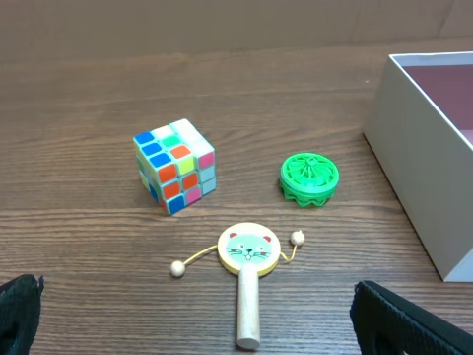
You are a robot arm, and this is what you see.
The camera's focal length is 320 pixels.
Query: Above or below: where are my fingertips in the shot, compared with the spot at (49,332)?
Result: Above.
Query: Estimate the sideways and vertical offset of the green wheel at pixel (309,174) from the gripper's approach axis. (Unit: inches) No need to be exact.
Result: 4 in right and 2 in down.
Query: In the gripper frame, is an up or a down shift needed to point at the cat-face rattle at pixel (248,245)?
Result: Down.
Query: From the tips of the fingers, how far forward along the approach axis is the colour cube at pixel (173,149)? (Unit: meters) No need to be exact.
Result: About 0.19 m.
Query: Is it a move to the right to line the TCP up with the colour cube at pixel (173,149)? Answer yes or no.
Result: No.
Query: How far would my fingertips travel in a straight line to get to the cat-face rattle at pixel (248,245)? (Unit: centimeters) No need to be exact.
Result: About 17 cm.
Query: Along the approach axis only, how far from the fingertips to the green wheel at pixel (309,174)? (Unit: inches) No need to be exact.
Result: About 8 in.
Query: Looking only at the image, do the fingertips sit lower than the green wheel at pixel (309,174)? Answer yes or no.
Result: Yes.
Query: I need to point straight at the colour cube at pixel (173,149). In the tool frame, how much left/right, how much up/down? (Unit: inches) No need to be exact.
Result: 1 in left and 1 in down.
